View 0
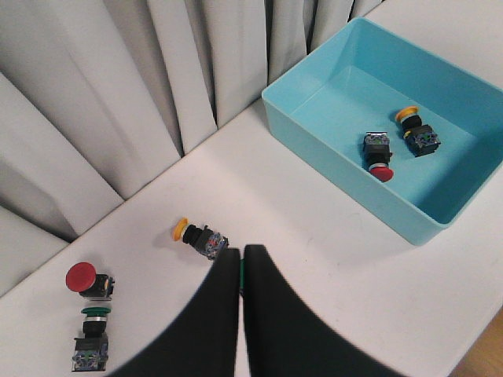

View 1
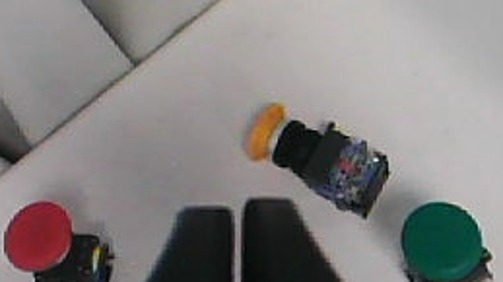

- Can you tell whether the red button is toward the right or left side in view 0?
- Left.
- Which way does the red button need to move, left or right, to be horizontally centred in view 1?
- Right.
